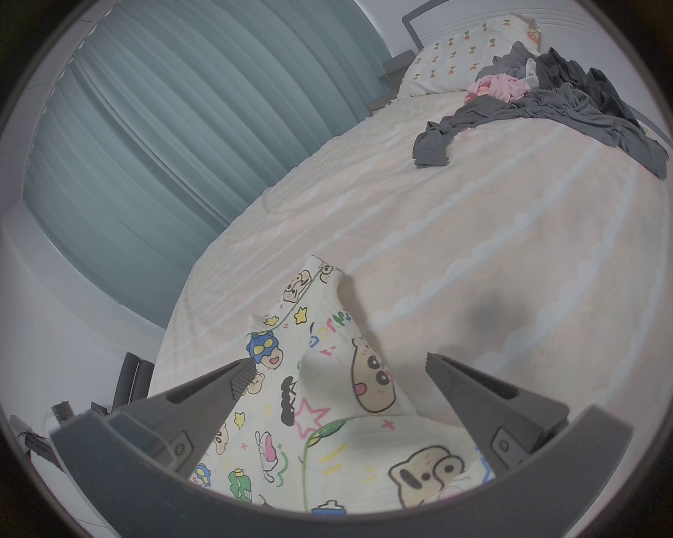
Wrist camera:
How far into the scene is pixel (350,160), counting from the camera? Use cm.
44.2 cm.

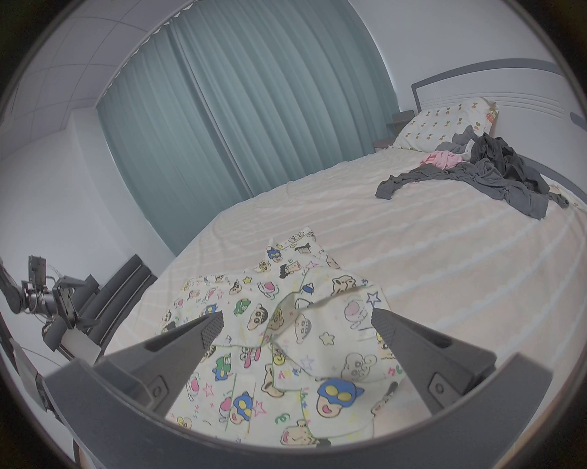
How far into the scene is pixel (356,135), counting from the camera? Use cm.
127.6 cm.

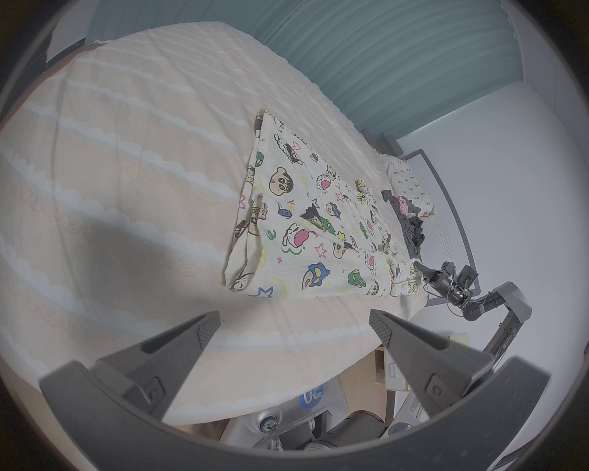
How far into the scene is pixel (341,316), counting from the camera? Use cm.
23.9 cm.

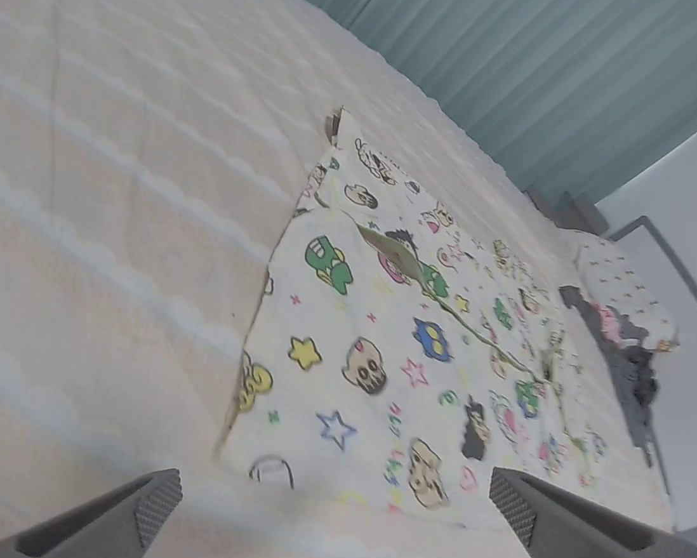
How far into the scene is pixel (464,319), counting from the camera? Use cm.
35.3 cm.

